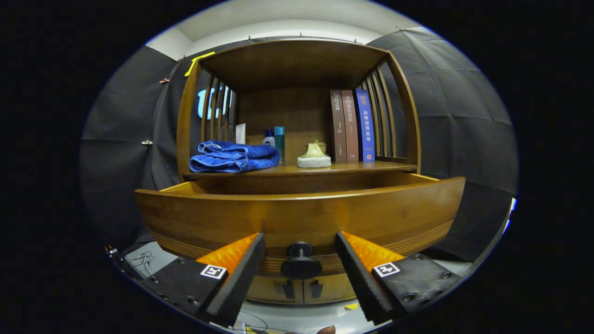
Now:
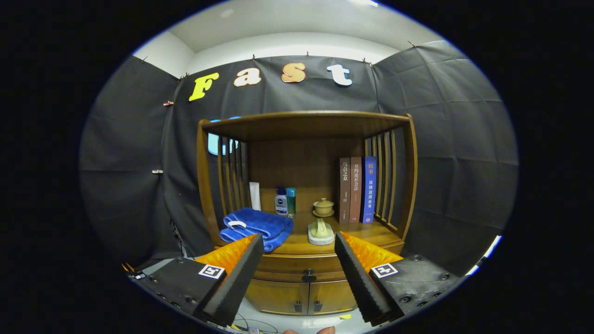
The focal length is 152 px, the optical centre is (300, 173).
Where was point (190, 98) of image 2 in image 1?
[185, 74]
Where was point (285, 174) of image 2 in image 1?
[274, 120]
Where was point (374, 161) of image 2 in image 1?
[366, 94]
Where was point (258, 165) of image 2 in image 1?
[246, 114]
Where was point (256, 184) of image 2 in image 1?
[242, 126]
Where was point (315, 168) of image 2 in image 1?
[306, 113]
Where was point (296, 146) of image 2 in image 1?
[286, 94]
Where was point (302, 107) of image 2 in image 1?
hidden
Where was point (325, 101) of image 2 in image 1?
hidden
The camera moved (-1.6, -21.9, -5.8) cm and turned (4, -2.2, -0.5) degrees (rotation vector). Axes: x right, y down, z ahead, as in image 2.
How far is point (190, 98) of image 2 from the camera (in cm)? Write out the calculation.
Same point in image 1: (185, 74)
Lens distortion: too large to triangulate
Depth ≈ 92.7 cm
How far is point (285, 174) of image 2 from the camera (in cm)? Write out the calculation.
Same point in image 1: (274, 120)
Lens distortion: too large to triangulate
Depth ≈ 66.9 cm
